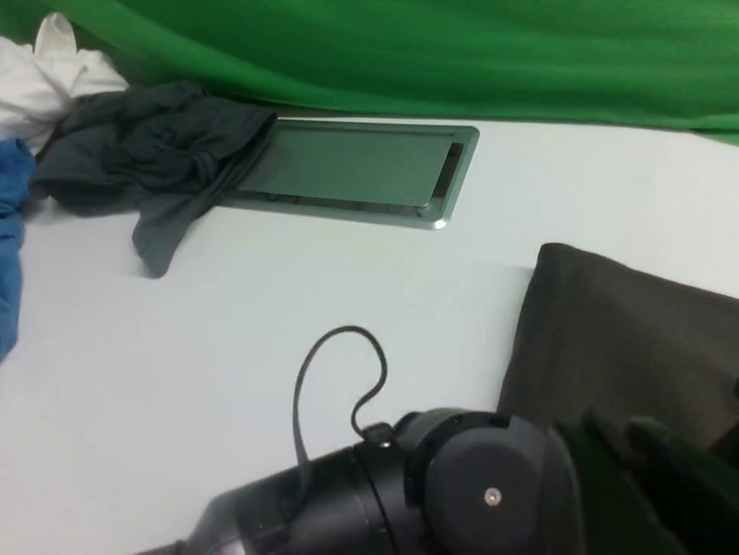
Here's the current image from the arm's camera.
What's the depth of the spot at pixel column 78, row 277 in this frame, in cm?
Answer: approx. 66.1 cm
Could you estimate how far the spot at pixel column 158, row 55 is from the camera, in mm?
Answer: approx. 705 mm
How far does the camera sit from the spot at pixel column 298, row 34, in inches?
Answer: approx. 25.3 in
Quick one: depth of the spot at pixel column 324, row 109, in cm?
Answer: approx. 70.3 cm
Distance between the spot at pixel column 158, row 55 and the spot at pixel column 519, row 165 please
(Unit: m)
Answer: approx. 0.377 m
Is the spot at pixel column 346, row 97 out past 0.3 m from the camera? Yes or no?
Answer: yes
